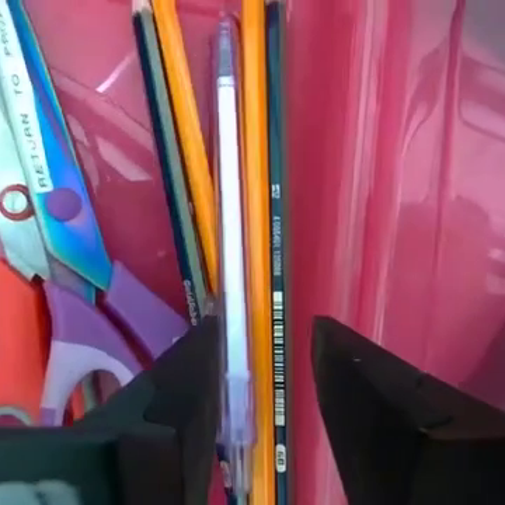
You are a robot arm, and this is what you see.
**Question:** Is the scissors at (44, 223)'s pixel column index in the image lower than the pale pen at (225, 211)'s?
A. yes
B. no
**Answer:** A

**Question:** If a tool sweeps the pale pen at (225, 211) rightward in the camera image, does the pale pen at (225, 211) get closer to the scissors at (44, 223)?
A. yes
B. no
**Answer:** B

